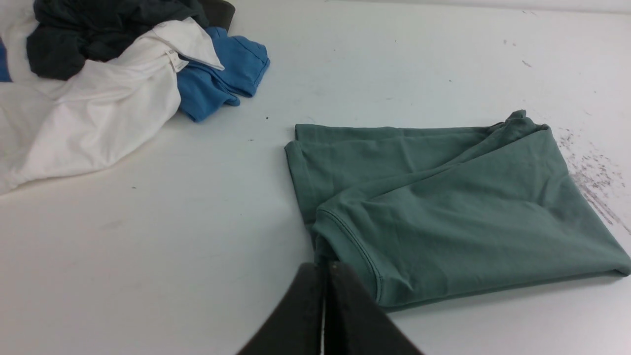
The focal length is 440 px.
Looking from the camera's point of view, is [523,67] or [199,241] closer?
[199,241]

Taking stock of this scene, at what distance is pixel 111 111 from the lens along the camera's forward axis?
488mm

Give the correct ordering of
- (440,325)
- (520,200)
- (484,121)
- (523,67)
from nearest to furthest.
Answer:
1. (440,325)
2. (520,200)
3. (484,121)
4. (523,67)

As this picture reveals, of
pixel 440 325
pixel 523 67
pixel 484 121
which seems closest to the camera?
pixel 440 325

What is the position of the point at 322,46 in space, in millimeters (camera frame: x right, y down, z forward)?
(7, -213, 696)

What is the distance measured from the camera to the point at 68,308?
1.225ft

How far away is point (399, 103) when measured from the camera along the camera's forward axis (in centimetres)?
62.5

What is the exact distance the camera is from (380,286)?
37.6cm

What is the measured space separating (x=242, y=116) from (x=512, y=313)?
1.226 ft

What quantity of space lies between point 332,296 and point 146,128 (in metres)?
0.45

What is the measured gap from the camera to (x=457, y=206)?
471 mm

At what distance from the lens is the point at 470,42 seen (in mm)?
774

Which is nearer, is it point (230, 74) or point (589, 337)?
point (589, 337)

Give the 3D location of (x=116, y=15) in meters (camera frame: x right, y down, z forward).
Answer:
(-0.238, -0.199, 0.530)

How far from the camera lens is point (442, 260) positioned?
41.0 cm

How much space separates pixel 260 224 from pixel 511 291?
25.8 centimetres

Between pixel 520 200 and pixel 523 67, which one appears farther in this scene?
pixel 523 67

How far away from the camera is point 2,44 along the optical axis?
543mm

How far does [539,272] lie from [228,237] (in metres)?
0.30

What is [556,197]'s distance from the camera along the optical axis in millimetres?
523

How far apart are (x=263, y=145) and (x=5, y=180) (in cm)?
25.9

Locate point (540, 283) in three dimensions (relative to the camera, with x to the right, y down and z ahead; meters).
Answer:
(0.224, 0.101, 0.451)

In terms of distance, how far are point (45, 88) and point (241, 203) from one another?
0.26 meters
